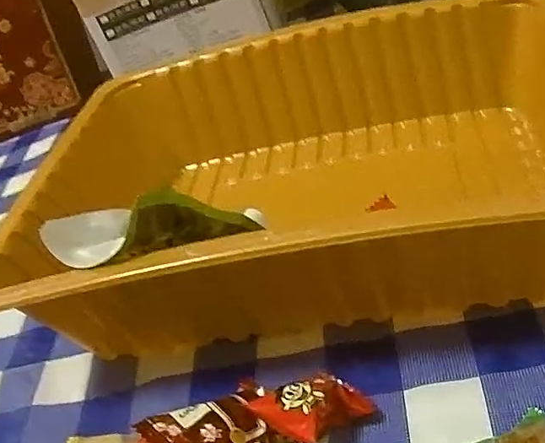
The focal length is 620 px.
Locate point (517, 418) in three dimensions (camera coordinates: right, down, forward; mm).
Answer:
(79, 61, 185)

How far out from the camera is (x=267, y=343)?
24.8cm

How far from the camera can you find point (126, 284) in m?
0.221

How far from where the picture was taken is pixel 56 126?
540mm

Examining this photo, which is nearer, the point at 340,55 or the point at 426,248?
the point at 426,248

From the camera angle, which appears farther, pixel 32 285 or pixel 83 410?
pixel 83 410

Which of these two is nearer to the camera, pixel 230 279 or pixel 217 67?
pixel 230 279

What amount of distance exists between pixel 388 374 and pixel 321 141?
0.598 feet

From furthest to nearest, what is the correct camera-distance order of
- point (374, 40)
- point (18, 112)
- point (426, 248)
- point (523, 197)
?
point (18, 112) → point (374, 40) → point (426, 248) → point (523, 197)

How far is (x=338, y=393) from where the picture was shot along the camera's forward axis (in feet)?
0.653

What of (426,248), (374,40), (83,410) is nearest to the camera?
(426,248)

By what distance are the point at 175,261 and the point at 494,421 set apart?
115 mm

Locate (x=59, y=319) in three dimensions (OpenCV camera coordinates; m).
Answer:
(-0.085, 0.036, 0.241)

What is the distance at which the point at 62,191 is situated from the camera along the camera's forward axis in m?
0.300

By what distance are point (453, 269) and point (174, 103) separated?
22.4cm

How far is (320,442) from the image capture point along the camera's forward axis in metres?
0.201

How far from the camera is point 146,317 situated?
240mm

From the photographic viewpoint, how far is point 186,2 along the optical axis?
18.08 inches

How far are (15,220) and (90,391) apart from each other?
0.084m

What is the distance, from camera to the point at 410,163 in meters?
0.323

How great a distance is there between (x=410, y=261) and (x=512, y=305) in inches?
2.00

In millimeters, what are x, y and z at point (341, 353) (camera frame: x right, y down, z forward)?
(26, 49, 231)

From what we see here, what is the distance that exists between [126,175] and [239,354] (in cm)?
15.2
